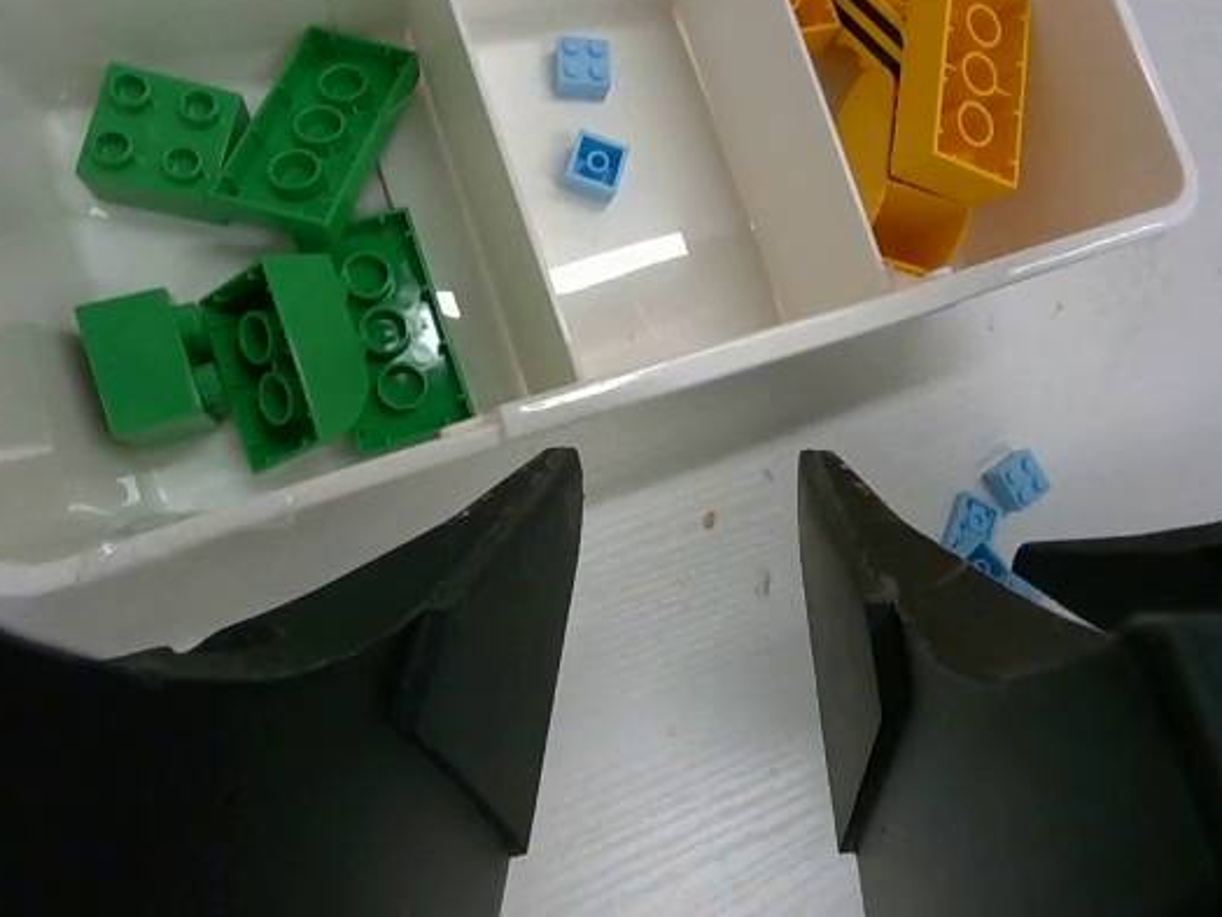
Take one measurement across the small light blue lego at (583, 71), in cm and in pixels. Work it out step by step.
True span ~ 1.9 cm
Edges: (583, 38), (583, 99)
Span in pixels = 99 - 38 = 61 px
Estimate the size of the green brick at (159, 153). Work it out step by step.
True span ~ 3.4 cm
Edges: (147, 206), (178, 79)
Span in pixels = sqrt((178 - 147)**2 + (206 - 79)**2) = 131 px
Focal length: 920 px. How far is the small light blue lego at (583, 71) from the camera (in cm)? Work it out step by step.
Distance = focal length * true span / span in pixels = 920 * 1.9 / 61 = 28.7 cm
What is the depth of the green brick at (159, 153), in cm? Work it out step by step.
Distance = focal length * true span / span in pixels = 920 * 3.4 / 131 = 23.9 cm
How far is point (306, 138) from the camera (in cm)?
23.9
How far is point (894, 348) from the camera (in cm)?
31.6
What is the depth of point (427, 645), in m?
0.07
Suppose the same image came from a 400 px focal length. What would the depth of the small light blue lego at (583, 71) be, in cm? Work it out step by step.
Distance = focal length * true span / span in pixels = 400 * 1.9 / 61 = 12.5 cm
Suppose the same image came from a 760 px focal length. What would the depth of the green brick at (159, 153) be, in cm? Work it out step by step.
Distance = focal length * true span / span in pixels = 760 * 3.4 / 131 = 19.7 cm
